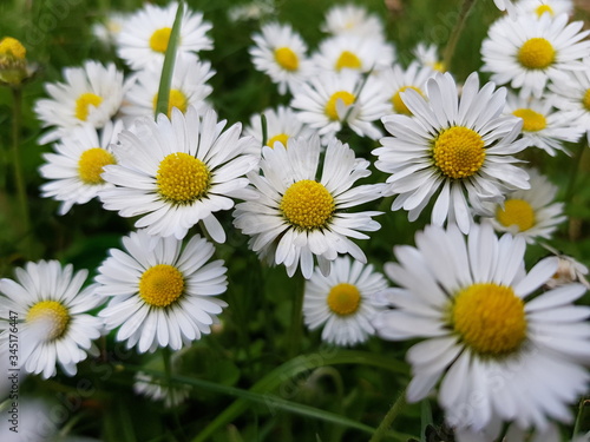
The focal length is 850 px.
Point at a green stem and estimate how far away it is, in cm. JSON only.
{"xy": [19, 169], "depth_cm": 14.3}
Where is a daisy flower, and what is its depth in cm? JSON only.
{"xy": [451, 151], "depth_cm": 11.3}
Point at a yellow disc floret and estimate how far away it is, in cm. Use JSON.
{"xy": [489, 318], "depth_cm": 9.4}
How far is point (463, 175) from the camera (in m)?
0.114
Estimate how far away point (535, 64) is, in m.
0.139
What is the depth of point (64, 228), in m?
0.158
